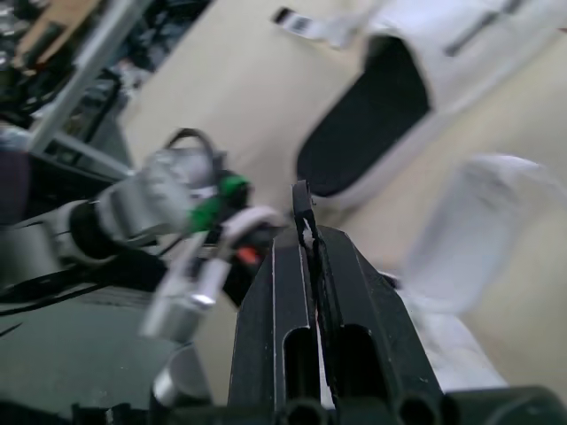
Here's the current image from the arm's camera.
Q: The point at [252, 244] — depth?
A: 0.235m.
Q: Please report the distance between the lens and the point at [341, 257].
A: 0.076m.
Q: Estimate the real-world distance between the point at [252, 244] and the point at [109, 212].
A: 0.144m.
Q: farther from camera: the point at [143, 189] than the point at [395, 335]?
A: Yes.
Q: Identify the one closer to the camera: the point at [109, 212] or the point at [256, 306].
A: The point at [256, 306].
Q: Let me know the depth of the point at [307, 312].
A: 0.064m.
